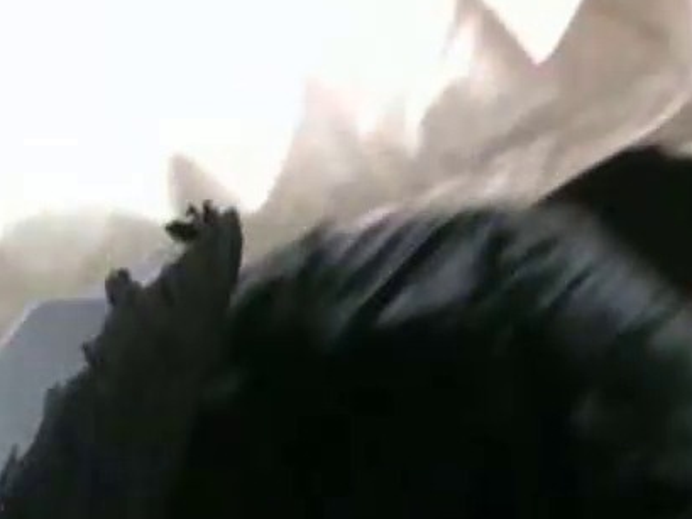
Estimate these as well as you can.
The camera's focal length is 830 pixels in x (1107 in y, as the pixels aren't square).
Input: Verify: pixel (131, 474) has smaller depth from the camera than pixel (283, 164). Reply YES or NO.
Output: YES.
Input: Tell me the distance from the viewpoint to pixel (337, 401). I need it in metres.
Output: Approx. 0.22 m.
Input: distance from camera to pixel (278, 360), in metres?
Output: Approx. 0.22 m.
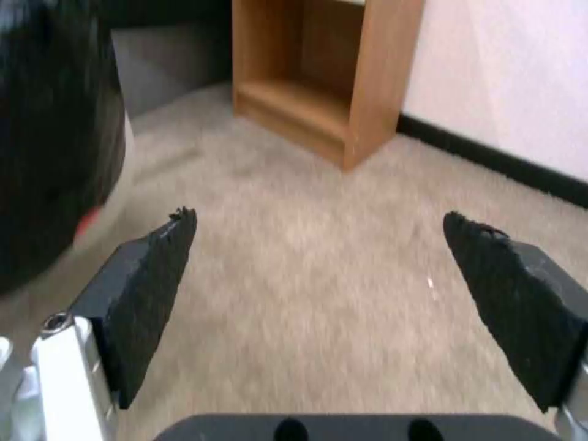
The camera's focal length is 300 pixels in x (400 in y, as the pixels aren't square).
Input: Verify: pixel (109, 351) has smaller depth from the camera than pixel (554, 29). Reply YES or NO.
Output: YES.
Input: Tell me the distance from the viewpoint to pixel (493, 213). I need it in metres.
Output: Approx. 0.68 m.
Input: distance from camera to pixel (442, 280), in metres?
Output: Approx. 0.51 m.
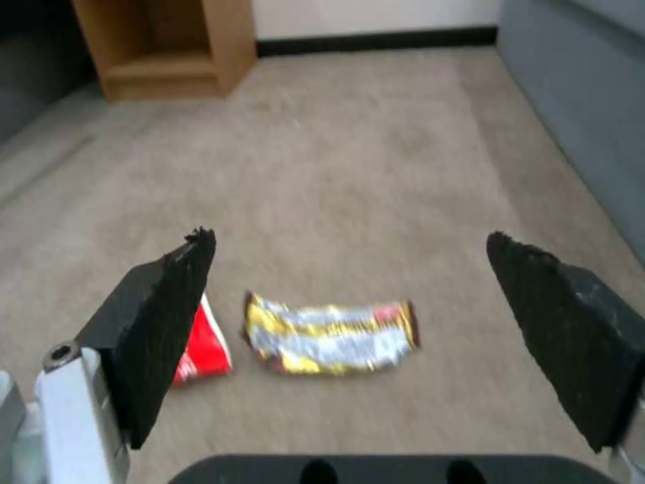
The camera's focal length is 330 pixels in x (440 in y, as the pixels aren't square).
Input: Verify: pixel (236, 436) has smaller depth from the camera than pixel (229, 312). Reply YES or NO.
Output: YES.
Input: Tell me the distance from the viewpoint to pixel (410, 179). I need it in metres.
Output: Approx. 0.61 m.
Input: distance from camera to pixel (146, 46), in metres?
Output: Approx. 1.20 m.
